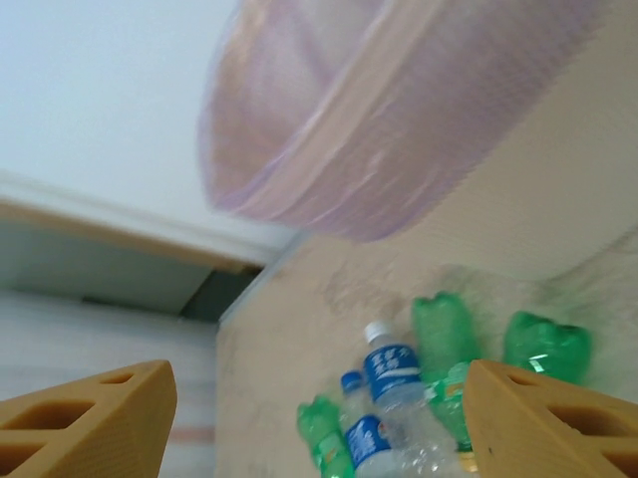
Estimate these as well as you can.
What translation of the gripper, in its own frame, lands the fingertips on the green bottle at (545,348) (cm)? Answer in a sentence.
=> Move the gripper 17.3 cm to the right, 13.8 cm down and 16.1 cm forward.
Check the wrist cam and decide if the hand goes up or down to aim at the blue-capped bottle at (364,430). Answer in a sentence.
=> The answer is down.
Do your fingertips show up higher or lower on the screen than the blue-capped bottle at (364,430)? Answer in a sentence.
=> The fingertips are higher in the camera image.
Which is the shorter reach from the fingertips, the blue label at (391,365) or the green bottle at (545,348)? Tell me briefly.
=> Looks like the green bottle.
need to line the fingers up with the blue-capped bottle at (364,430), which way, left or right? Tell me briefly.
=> Right, judging by the image.
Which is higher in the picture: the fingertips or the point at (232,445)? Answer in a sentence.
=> The fingertips are higher in the picture.
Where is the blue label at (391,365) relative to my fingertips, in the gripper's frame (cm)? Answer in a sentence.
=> The fingertips will meet the blue label at (391,365) after a gripper-frame move of 7.6 cm to the right, 23.8 cm down and 24.3 cm forward.
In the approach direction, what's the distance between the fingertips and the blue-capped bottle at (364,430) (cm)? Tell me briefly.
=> 22.0 cm or so.
